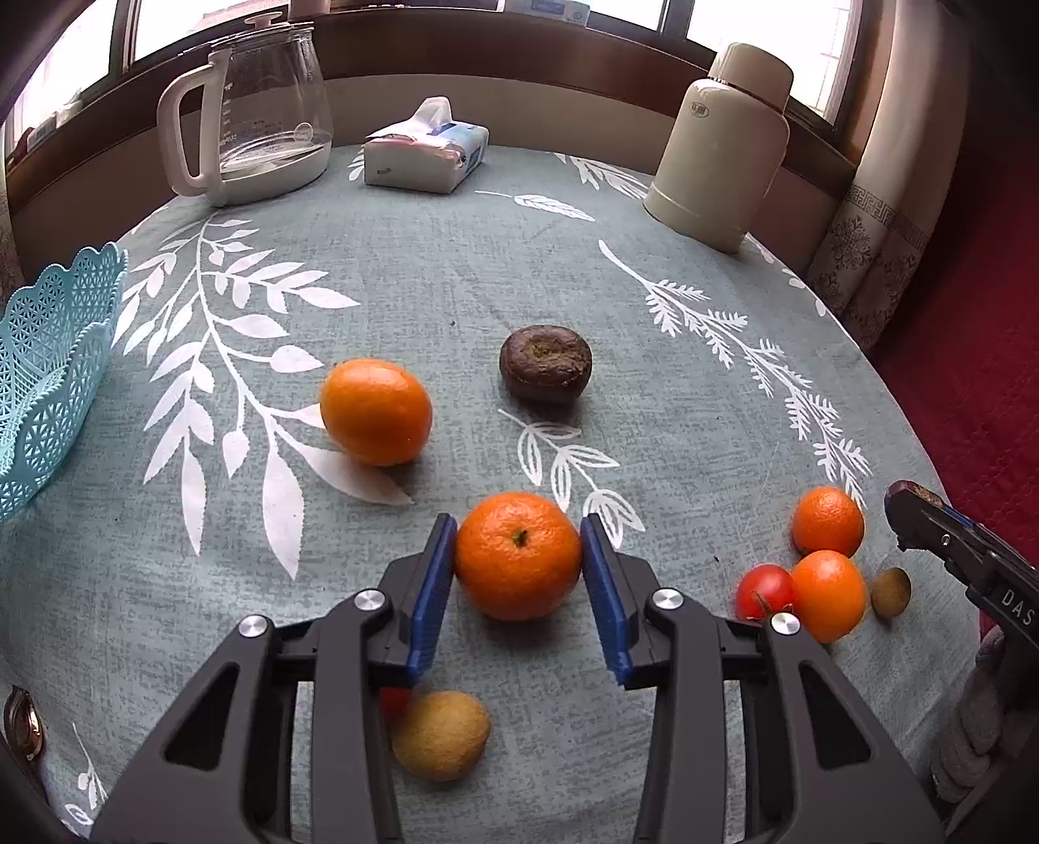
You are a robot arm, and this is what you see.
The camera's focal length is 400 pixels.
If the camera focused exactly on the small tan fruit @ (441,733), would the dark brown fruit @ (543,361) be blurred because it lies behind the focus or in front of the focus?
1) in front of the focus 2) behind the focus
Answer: 2)
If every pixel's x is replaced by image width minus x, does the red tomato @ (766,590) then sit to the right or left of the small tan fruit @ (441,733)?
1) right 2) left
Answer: 2)
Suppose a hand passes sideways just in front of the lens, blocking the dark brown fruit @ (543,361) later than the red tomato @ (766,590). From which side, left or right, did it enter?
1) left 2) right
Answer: 2)
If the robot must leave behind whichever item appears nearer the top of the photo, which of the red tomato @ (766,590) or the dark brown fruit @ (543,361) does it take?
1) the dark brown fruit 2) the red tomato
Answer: 2)
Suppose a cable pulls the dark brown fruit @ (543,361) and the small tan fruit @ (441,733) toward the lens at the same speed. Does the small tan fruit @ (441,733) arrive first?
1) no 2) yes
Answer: 2)
